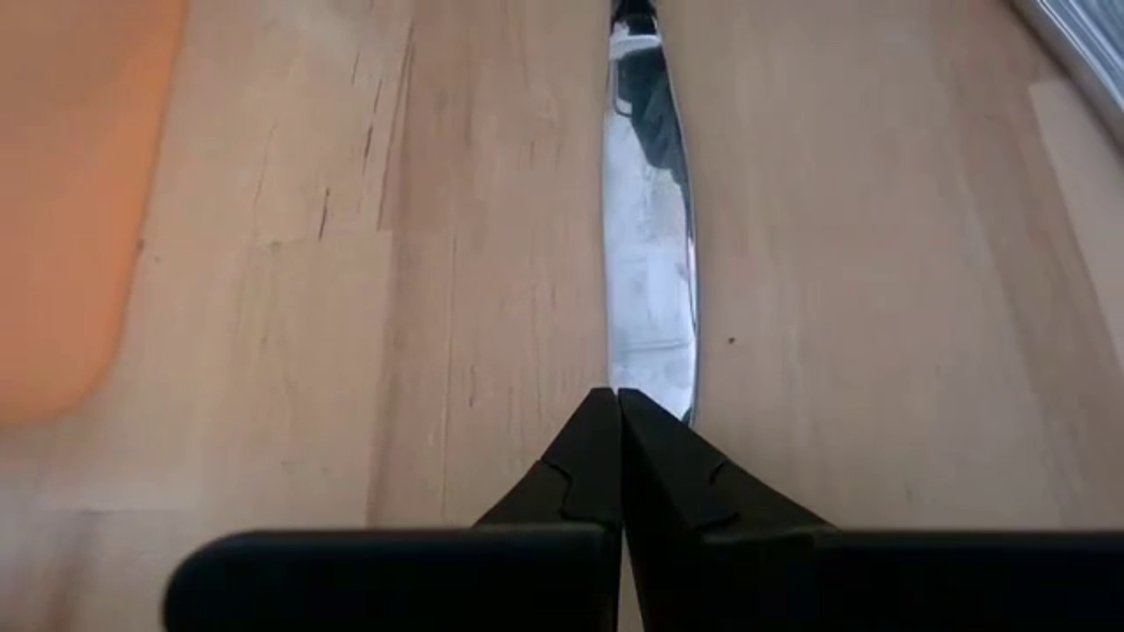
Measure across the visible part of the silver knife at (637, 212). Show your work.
Real span ≈ 2.0 cm
Edge pixels: (603, 214), (690, 210)
Span in the image = √((690 − 603)² + (214 − 210)²) = 87 px
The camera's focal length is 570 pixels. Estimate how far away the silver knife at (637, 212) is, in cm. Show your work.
Distance from the camera = focal length × real span / span in the image = 570 × 2.0 / 87 = 13.1 cm
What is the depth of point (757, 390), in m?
0.123
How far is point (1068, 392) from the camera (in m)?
0.113
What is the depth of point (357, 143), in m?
0.156
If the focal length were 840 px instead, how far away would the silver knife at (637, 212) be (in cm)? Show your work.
Distance from the camera = focal length × real span / span in the image = 840 × 2.0 / 87 = 19.3 cm
